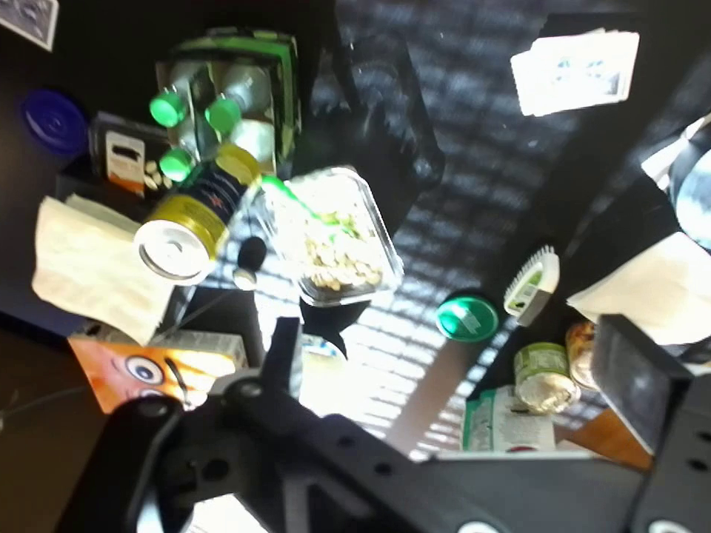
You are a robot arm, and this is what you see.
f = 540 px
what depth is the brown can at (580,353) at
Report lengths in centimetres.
74.4 cm from the camera.
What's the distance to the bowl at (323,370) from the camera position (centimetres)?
I'd estimate 84.7 cm.
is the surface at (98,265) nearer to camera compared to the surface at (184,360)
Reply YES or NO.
YES
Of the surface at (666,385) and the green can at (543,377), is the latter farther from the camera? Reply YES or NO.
YES
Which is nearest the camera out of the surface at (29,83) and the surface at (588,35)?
Going with the surface at (588,35).
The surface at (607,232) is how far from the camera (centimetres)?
Looks like 66.6 cm.
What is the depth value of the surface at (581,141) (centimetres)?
I'd say 60.4 cm.
